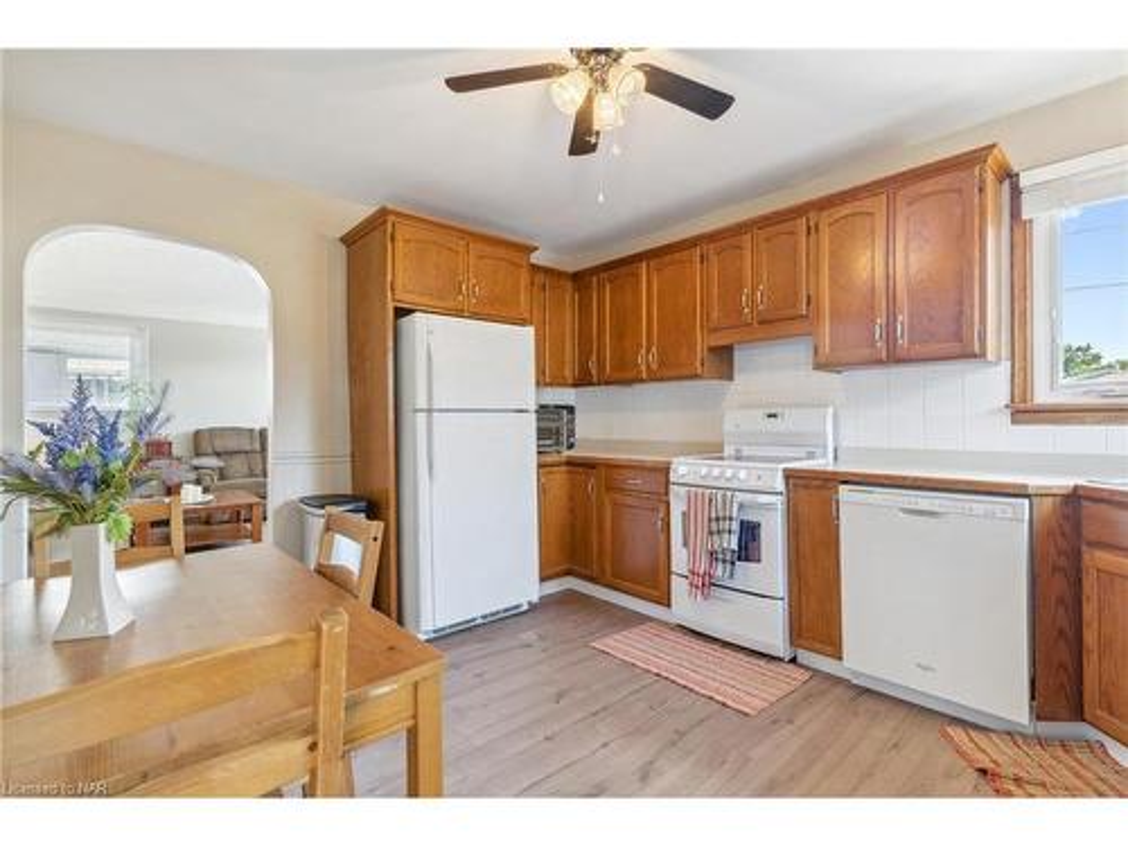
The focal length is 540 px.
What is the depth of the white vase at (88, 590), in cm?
108.5
